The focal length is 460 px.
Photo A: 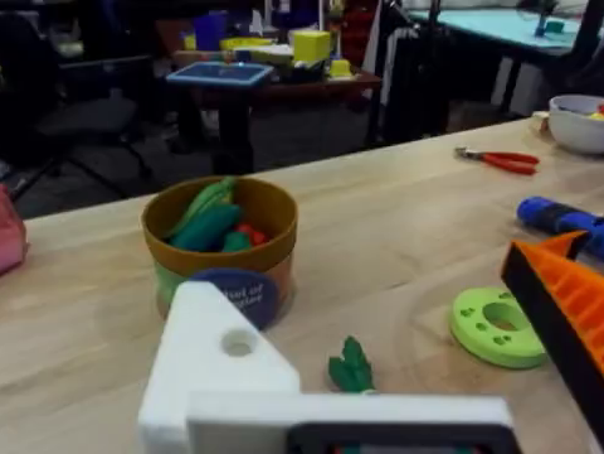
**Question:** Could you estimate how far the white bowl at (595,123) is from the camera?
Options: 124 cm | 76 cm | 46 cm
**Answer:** 76 cm

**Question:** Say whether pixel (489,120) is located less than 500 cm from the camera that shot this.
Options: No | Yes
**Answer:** Yes

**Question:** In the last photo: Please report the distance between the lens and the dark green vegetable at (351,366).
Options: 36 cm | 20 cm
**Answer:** 36 cm

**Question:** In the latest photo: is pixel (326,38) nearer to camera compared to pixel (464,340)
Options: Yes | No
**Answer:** No

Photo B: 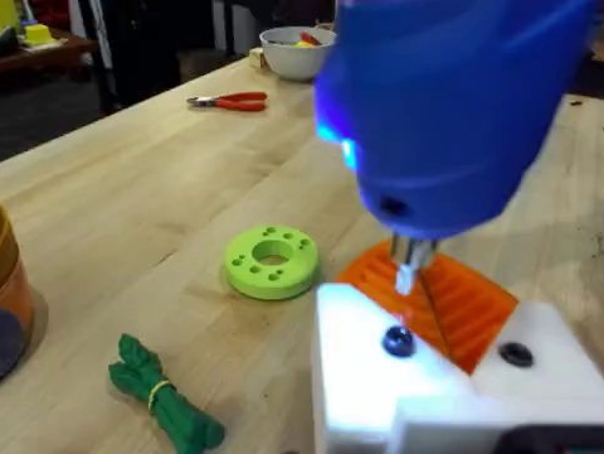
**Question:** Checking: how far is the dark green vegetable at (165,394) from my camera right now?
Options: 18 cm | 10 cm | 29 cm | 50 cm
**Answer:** 29 cm

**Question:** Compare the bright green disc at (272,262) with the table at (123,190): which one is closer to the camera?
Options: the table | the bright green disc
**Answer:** the bright green disc

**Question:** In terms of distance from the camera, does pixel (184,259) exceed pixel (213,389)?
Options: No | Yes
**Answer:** Yes

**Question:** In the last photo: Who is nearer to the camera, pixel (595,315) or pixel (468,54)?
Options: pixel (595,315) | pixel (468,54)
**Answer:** pixel (468,54)

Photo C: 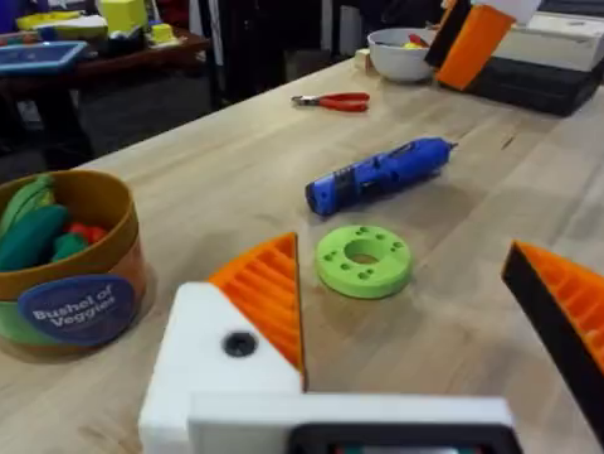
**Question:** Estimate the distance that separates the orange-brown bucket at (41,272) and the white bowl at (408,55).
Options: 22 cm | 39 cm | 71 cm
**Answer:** 71 cm

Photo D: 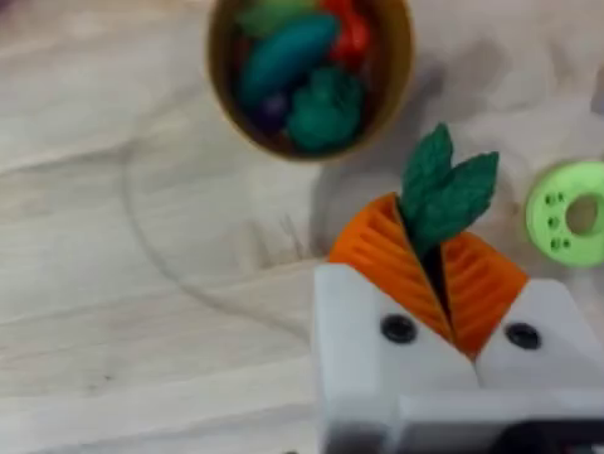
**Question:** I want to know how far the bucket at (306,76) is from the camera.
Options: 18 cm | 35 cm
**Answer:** 35 cm

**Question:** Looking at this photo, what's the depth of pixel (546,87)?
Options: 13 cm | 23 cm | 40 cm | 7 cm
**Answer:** 40 cm

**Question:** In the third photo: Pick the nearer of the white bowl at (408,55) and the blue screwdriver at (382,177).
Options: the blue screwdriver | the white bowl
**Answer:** the blue screwdriver

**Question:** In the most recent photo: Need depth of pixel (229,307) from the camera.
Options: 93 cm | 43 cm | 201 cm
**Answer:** 43 cm

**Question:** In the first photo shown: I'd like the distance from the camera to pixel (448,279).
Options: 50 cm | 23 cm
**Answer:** 50 cm

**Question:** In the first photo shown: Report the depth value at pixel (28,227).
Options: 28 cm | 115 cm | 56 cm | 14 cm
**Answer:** 56 cm

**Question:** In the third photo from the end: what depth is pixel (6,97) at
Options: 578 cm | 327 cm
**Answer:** 327 cm

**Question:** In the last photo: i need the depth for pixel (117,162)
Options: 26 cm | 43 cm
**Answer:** 43 cm

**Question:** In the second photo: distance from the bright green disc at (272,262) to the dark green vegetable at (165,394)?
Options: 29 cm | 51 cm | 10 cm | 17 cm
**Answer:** 17 cm

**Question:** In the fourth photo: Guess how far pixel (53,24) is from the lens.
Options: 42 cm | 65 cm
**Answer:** 42 cm

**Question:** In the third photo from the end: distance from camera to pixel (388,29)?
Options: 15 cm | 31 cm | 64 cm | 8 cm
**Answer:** 8 cm

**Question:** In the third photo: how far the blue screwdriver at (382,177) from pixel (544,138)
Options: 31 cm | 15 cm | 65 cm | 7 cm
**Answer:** 31 cm

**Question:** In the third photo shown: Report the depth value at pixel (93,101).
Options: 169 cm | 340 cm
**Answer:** 340 cm

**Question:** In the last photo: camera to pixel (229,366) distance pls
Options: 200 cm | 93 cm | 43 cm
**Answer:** 43 cm

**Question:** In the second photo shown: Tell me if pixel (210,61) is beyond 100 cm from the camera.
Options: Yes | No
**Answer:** Yes

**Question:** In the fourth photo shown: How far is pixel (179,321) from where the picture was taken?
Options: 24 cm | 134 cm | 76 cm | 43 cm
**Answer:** 43 cm

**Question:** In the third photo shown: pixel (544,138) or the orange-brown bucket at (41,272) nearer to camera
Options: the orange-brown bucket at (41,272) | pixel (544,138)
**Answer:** the orange-brown bucket at (41,272)

